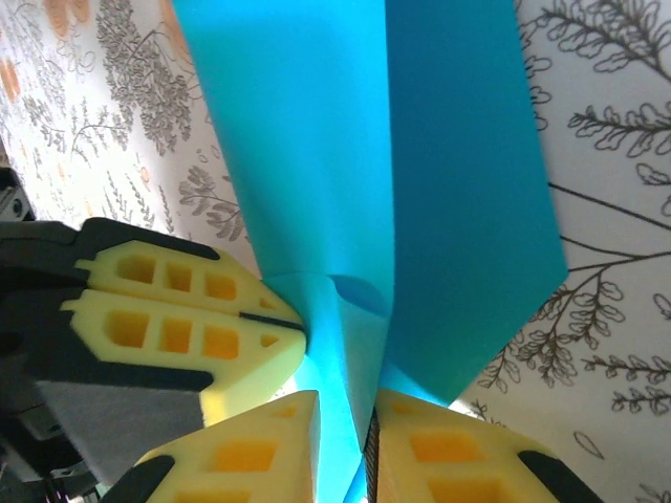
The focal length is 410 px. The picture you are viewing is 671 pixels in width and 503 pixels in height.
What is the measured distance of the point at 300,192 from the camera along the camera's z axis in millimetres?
111

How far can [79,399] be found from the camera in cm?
8.9

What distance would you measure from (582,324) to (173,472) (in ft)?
0.228

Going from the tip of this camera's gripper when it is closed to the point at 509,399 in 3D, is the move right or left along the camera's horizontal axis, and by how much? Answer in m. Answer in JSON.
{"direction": "right", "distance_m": 0.034}

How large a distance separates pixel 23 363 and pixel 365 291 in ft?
0.252

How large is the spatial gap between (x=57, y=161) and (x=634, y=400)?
0.379 metres

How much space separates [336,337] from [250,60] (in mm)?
79

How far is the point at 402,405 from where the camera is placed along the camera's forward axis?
0.260 ft

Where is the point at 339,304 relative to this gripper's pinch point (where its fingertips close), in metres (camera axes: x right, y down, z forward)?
(-0.001, -0.021, 0.018)

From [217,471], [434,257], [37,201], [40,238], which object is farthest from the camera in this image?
[37,201]

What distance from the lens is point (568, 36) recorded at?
0.195 ft

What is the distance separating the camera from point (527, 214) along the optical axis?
0.070 m

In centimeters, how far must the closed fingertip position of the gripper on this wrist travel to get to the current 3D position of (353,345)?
1.5

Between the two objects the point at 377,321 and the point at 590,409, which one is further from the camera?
the point at 377,321

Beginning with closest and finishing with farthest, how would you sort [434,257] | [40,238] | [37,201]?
1. [434,257]
2. [40,238]
3. [37,201]

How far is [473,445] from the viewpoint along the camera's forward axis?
0.218 feet

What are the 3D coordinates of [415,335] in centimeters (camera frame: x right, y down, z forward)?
(1.8, 1.9, 9.4)

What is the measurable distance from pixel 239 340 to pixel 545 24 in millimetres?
97

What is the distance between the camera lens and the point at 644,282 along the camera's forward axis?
62mm

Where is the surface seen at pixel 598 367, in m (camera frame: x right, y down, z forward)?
(0.045, 0.020, 0.070)

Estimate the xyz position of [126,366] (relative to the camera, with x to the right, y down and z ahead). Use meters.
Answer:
(-0.049, 0.026, 0.093)

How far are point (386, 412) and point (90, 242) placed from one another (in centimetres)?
9.1

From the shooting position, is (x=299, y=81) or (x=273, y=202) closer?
(x=299, y=81)

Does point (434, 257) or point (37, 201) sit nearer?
point (434, 257)

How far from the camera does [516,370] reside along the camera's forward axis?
0.082 m

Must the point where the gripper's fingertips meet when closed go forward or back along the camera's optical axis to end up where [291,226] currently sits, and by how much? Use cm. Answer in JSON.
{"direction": "forward", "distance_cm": 2.5}

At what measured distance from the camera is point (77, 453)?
12.2 cm
